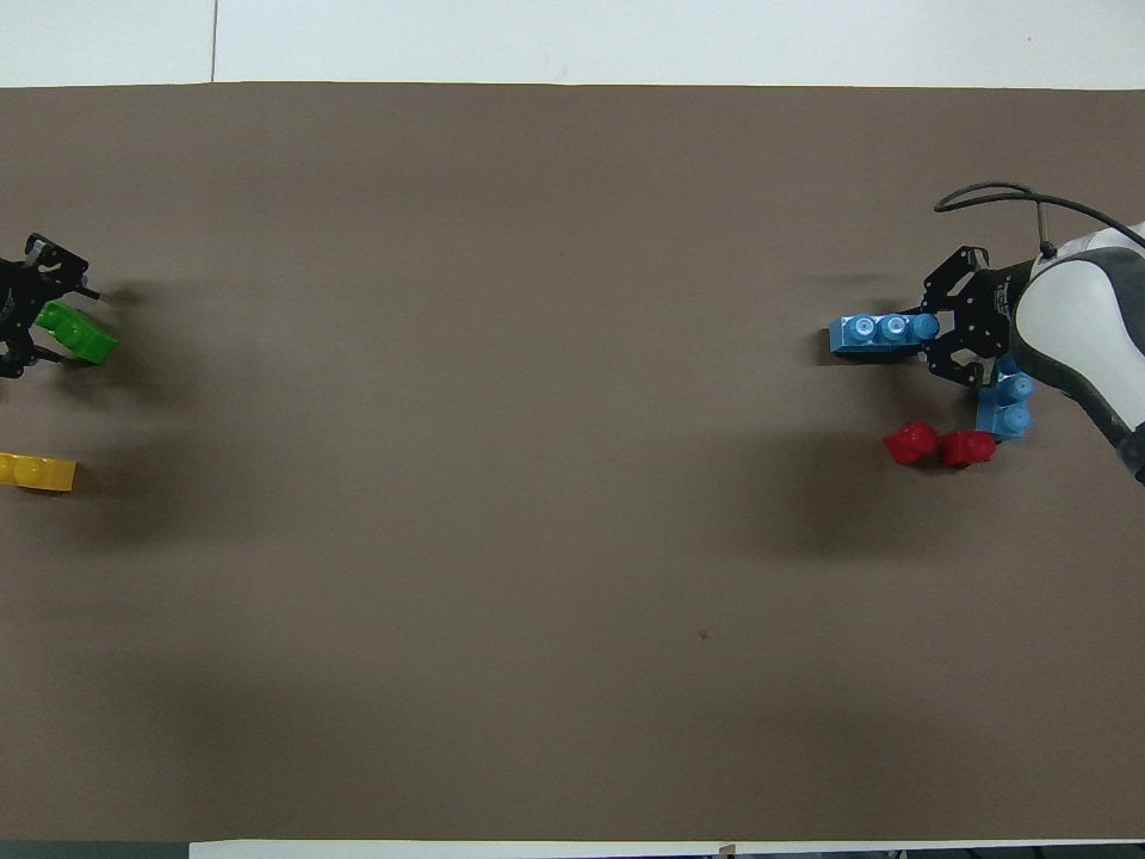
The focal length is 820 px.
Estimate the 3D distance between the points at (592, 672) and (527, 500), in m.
0.19
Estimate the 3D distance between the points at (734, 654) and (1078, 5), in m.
0.82
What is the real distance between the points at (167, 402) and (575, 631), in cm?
48.7
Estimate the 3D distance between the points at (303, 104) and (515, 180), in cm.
24.8
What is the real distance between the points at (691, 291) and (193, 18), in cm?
63.2
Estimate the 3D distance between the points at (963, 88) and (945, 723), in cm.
67.5
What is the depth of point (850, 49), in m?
0.91
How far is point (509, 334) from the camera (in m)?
0.87
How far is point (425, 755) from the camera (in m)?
0.82
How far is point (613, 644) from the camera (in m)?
0.83
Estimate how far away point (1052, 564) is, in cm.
84.4
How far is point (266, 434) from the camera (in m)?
0.86
